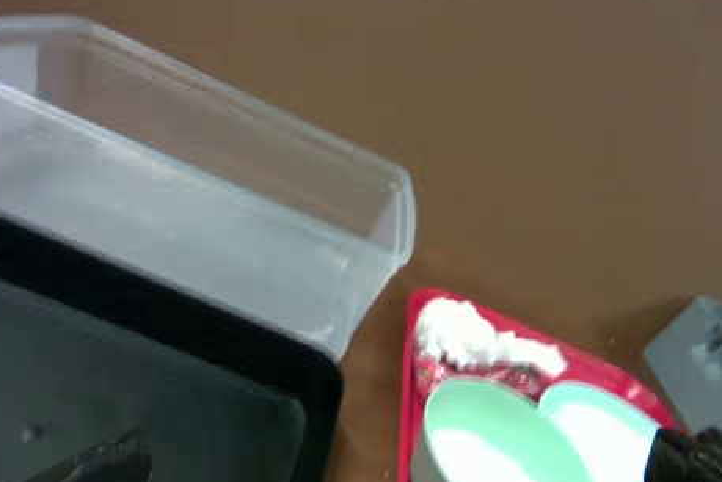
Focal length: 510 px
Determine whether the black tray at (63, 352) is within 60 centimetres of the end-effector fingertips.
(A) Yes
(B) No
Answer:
A
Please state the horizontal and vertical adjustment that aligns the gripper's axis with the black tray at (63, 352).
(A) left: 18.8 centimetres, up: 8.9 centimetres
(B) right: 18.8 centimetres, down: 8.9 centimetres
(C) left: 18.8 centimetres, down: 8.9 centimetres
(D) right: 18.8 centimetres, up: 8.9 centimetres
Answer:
C
